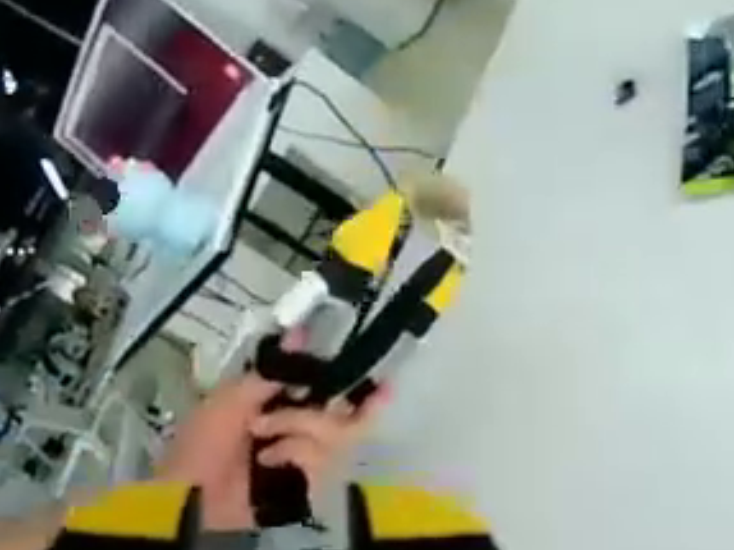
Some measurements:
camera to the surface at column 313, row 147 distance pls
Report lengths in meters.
About 1.95 meters.
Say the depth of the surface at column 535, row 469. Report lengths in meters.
Depth: 0.27 meters.
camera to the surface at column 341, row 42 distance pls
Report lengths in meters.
Around 4.02 meters.
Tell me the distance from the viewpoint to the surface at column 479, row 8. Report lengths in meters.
Somewhere near 2.93 meters.
